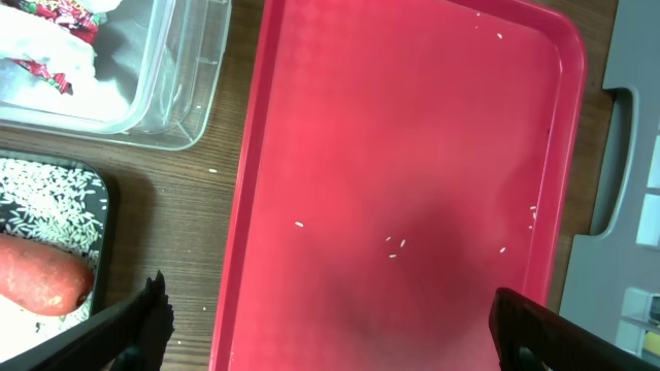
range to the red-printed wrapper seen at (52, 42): 19 cm
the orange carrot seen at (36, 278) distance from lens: 21 cm
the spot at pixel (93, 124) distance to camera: 23 cm
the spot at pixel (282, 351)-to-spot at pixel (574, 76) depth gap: 4 cm
